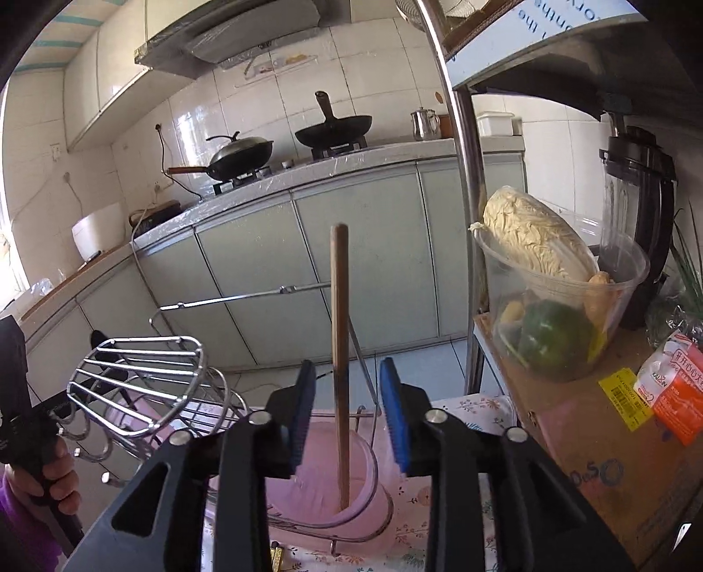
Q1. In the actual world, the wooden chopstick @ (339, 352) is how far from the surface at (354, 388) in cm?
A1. 94.5

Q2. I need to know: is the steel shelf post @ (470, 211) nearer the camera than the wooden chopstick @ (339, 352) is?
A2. no

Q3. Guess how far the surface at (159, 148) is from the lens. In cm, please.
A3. 111.8

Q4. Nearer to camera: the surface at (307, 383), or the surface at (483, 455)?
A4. surface at (483, 455)

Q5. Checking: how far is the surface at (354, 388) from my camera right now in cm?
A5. 99.7

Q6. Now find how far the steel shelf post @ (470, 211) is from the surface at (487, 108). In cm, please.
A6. 82.8

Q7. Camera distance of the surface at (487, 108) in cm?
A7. 75.5

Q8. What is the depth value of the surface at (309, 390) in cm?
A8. 10.2

